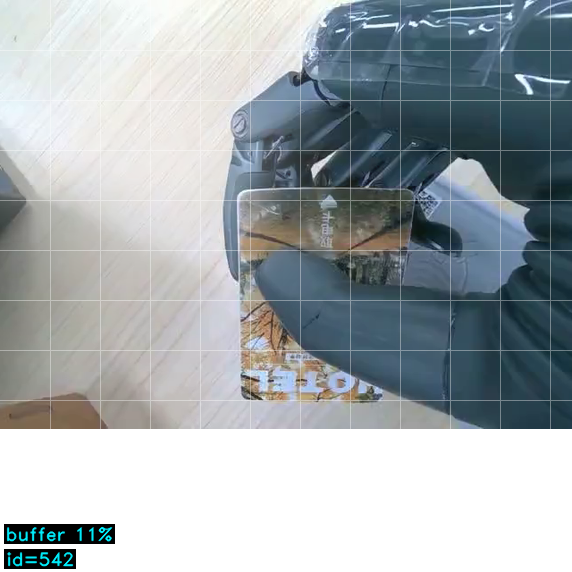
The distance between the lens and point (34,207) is 30 cm.
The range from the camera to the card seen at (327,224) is 12 cm.
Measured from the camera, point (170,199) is 26 cm away.
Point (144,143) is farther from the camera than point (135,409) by 5 cm.
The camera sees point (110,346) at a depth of 24 cm.
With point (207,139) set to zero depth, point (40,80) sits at 7 cm.
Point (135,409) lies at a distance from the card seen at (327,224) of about 19 cm.
